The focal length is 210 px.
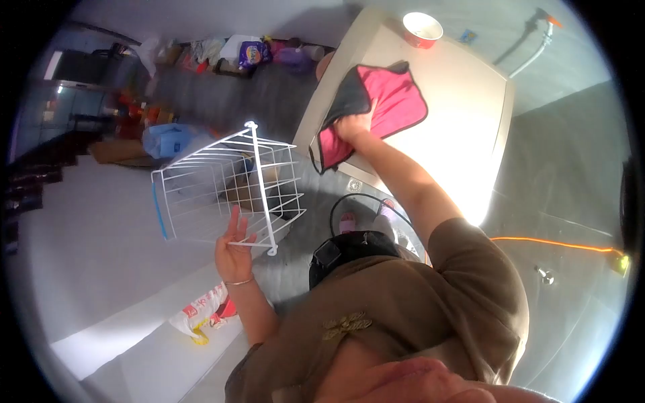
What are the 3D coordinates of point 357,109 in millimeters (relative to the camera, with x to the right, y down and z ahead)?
(94, -255, 486)

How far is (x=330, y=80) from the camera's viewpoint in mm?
513

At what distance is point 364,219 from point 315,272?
97.9cm

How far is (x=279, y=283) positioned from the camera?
5.471 ft

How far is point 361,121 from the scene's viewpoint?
480mm

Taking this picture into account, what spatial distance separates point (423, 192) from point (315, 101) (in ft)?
1.289

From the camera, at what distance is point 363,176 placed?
0.533m

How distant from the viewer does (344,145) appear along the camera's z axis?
52.4cm

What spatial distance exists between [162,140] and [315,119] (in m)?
1.065

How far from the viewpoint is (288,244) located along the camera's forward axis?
5.040 feet

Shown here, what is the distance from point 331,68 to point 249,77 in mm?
1322

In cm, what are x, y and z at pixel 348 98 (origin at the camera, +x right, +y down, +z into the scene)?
(7.1, -29.5, 49.5)

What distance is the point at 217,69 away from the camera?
4.799 feet

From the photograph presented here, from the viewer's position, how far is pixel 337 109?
1.666ft

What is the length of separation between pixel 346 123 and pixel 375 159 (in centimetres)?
13.6

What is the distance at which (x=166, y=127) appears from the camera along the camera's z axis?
1.014 meters

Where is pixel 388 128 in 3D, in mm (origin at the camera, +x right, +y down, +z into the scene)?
(179, -213, 501)
